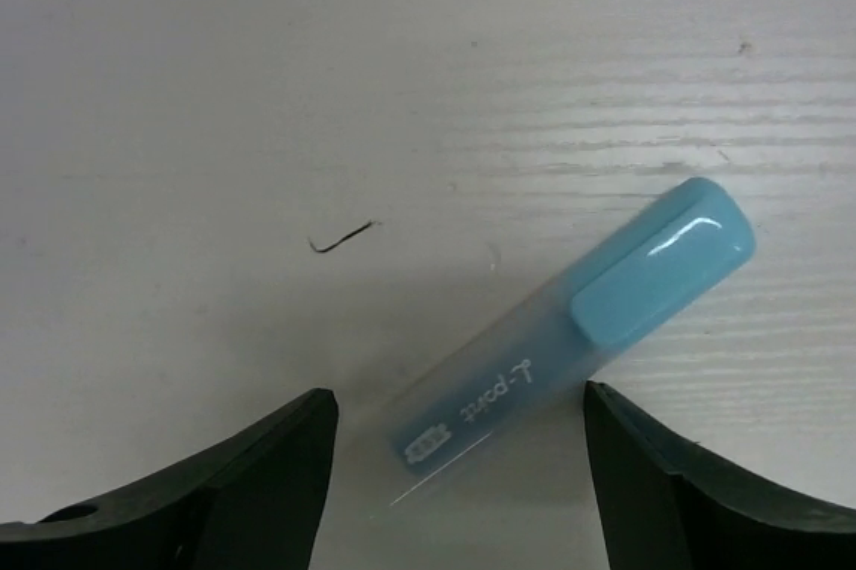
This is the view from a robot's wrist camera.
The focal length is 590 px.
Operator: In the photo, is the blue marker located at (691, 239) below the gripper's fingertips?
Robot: No
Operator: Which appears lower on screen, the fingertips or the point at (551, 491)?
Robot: The point at (551, 491)
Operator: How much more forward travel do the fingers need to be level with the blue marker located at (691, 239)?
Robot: Around 2.3 cm
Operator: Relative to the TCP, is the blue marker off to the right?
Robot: Yes
